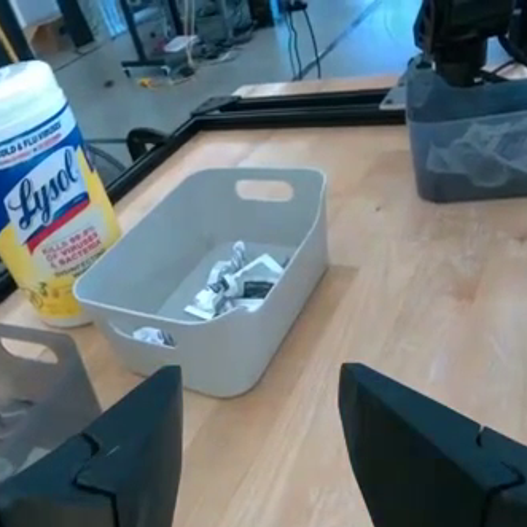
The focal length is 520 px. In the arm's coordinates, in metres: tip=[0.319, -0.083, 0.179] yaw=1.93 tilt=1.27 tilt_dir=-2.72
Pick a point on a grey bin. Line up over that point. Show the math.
Grey bin: at (136, 288)
Going straight down, the gripper lands: below the picture
Offset right in the picture: about -0.109 m
Offset up in the picture: about 0.272 m
Picture right, in the arm's axes = (cos(yaw), sin(yaw)) = (cos(1.93), sin(1.93)) = (-0.352, 0.936)
Picture up, in the arm's axes = (-sin(yaw), cos(yaw)) = (-0.936, -0.352)
Move = offset right * picture right + offset up * picture up = -0.109 * (-0.352, 0.936) + 0.272 * (-0.936, -0.352) = (-0.216, -0.198) m
Target = tip + move = (0.319, -0.083) + (-0.216, -0.198) = (0.103, -0.281) m
Distance to move = sqrt((-0.216)^2 + (-0.198)^2) = 0.293 m
Lined up to begin with (within 0.02 m)? 0.293 >= 0.02, so no
